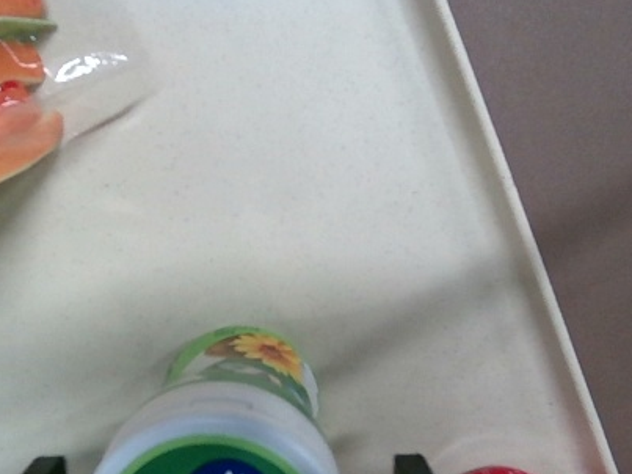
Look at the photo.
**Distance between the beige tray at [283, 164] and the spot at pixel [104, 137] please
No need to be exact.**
~58 mm

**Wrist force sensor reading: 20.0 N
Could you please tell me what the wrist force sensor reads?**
20.0 N

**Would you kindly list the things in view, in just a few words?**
Pale tray, flower-labelled container, clear plastic package with orange items, red object, dark gripper tips.

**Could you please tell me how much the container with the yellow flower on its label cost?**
Sorry, the photo can't show its price.

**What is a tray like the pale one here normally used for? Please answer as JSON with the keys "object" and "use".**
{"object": "tray", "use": "holding and carrying items"}

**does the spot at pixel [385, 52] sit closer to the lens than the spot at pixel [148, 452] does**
no

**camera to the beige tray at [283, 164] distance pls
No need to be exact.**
~195 mm

